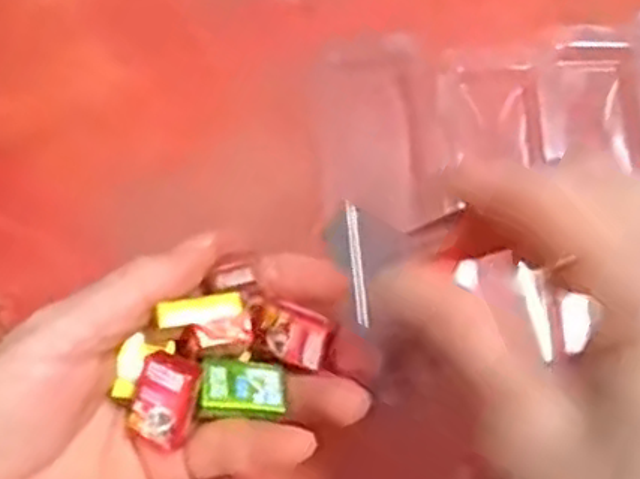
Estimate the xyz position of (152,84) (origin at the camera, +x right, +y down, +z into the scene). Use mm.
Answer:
(-64, -60, 335)

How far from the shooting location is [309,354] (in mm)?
260

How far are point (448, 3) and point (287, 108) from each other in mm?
80

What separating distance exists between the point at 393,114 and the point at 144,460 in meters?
0.153

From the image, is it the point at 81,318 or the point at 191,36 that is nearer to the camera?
the point at 81,318

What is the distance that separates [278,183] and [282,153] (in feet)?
0.041

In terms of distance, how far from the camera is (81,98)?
1.092 ft

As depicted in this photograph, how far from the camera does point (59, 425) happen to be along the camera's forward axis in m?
0.246

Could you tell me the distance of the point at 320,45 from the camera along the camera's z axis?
0.339 metres

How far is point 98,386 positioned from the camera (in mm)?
254

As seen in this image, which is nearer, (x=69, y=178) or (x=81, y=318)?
(x=81, y=318)

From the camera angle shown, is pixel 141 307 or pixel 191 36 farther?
pixel 191 36

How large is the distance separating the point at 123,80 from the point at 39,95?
31 millimetres

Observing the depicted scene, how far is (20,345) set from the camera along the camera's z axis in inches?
9.42

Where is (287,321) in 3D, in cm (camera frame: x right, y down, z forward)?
(-1.0, 2.5, 26.3)

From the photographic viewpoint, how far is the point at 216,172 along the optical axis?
32.3 centimetres

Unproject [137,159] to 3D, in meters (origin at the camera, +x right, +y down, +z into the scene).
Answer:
(-0.068, -0.030, 0.326)

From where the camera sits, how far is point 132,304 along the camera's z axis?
0.252 metres

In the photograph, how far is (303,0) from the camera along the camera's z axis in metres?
0.345

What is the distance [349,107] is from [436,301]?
136 millimetres

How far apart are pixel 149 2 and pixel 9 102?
0.067 metres
